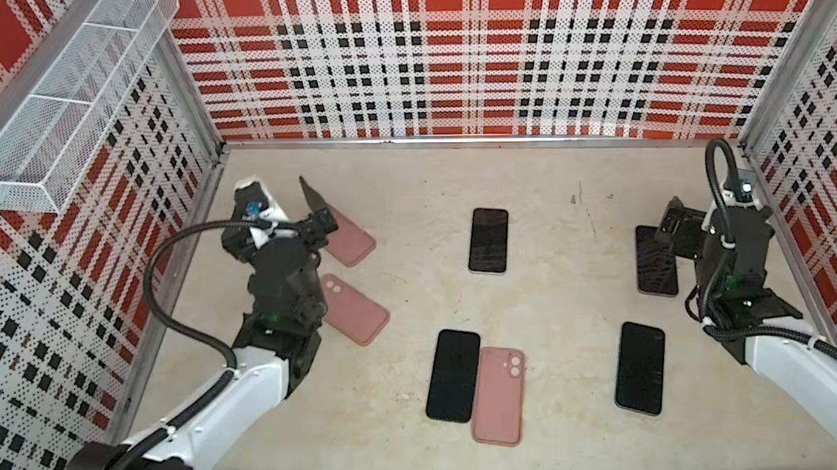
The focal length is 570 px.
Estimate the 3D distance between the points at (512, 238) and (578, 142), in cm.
35.4
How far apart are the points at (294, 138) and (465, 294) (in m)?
0.572
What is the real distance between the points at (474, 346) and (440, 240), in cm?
22.4
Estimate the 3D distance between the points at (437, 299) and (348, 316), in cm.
15.8
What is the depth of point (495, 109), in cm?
124.8
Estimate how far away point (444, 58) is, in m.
1.129
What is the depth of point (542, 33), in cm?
108.6
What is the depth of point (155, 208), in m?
1.058
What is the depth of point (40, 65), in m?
0.745
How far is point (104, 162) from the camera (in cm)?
90.8
